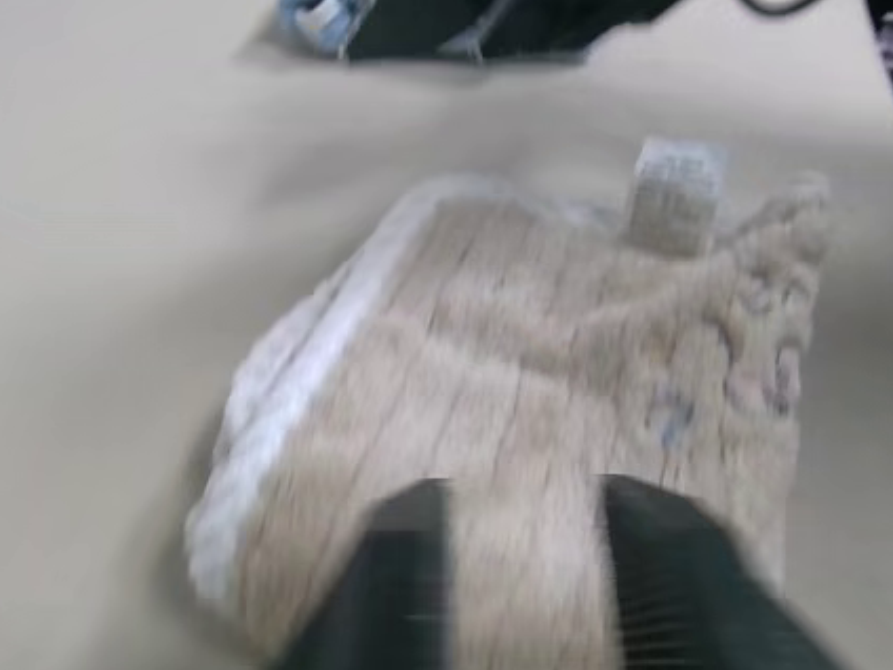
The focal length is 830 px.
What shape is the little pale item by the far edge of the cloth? It looks boxy, with roughly square sides.
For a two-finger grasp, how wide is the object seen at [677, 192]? approximately 2.4cm
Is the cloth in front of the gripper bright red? No, the cloth is beige with a white edge.
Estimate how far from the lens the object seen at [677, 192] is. approximately 22.8cm
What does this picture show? A blurry view of a crumpled beige cloth with a white edge on a pale surface, with a small pale boxy item at its far edge, dark objects at the top, and two dark gripper fingers at the bottom.
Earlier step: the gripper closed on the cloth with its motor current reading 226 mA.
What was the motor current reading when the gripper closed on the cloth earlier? The motor current reading was 226 mA.
